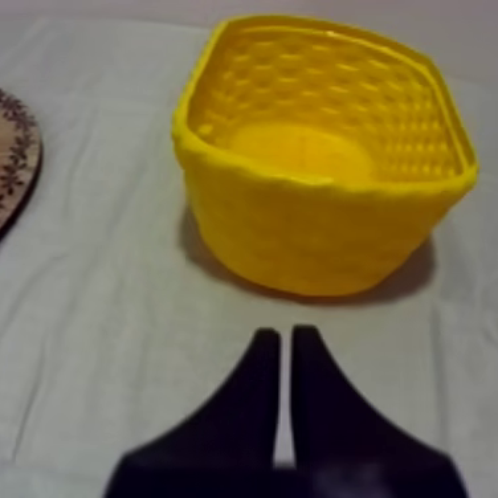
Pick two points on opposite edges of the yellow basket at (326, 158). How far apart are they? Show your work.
Actual size ≈ 16.4 cm
Edge pixels: (179, 103), (447, 210)
Size in pixels = √((447 - 179)² + (210 - 103)²) = 289 px
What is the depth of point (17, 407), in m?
0.248
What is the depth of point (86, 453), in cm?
24.0
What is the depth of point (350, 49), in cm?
41.7
